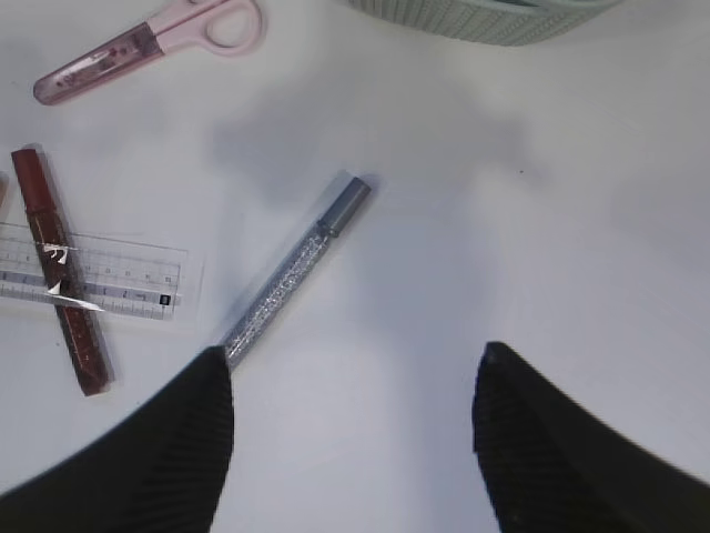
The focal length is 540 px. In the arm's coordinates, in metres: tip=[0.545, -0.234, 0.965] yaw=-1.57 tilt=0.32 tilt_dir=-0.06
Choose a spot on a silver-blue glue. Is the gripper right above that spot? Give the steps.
Silver-blue glue: at (294, 268)
Going straight down, the gripper lands at: (339, 260)
Offset right in the picture: about -0.024 m
Offset up in the picture: about -0.002 m
Picture right, in the arm's axes = (cos(yaw), sin(yaw)) = (cos(-1.57), sin(-1.57)) = (0.001, -1.000)
Picture up, in the arm's axes = (-sin(yaw), cos(yaw)) = (1.000, 0.001)
Move = offset right * picture right + offset up * picture up = -0.024 * (0.001, -1.000) + (-0.002) * (1.000, 0.001) = (-0.002, 0.024) m
Goal = tip + move = (0.545, -0.234) + (-0.002, 0.024) = (0.543, -0.210) m
Distance to move = sqrt((-0.002)^2 + 0.024^2) = 0.024 m
Lined up (within 0.02 m)? 0.024 >= 0.02, so no
